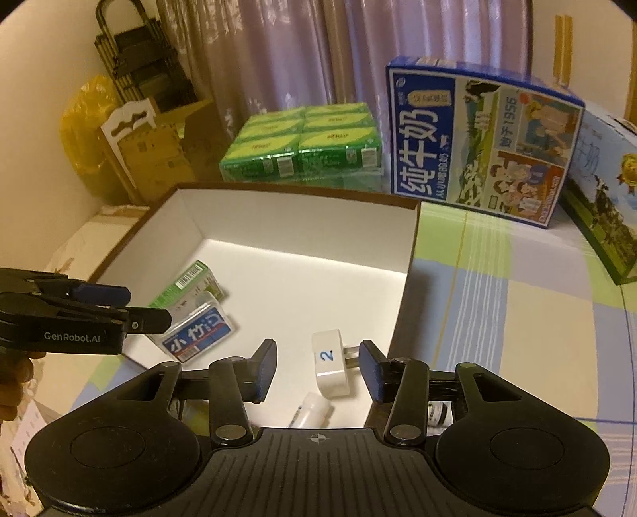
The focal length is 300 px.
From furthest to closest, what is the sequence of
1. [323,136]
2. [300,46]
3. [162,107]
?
[162,107] > [300,46] > [323,136]

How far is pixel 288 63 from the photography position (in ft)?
3.991

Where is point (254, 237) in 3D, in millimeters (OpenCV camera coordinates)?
(-94, -55, 425)

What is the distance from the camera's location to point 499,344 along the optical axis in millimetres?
289

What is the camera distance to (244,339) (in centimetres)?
34.5

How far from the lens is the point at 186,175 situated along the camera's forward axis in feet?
3.370

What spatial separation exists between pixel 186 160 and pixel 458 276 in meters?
1.011

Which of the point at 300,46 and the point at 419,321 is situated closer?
the point at 419,321

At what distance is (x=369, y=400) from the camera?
0.275 metres

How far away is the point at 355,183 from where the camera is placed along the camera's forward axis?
1.551 ft

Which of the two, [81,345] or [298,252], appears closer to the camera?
[81,345]

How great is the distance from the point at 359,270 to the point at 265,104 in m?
1.463

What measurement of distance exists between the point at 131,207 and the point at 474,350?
1471 millimetres

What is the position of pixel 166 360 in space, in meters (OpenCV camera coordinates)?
(-0.199, 0.111, 0.339)

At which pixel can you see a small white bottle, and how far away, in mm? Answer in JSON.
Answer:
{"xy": [313, 409], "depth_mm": 258}

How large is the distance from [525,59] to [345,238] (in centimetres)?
122.8

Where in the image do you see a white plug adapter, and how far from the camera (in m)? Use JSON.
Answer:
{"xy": [330, 367], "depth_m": 0.257}

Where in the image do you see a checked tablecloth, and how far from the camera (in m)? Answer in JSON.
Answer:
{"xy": [497, 286], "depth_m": 0.339}

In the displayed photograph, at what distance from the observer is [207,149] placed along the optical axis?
3.493ft

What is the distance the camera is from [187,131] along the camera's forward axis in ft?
3.008
